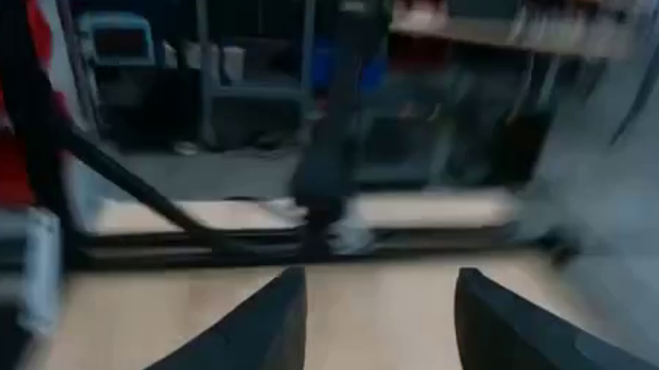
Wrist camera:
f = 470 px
Question: Is distance camera to the spot at pixel <84, 22> smaller than 5 m? Format: JSON
Answer: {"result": true}

Question: How much farther into the scene does the spot at pixel <603, 124> lie than the spot at pixel <131, 256>? Give it in m. Format: JSON
Answer: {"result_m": 2.59}

Question: Can you tell how far the spot at pixel <388, 324> is from the camera? Give it in m. Format: JSON
Answer: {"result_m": 0.60}

Question: Along the viewing direction, how far away is the spot at pixel <225, 76>? Give it in m. Format: JSON
Answer: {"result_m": 2.48}

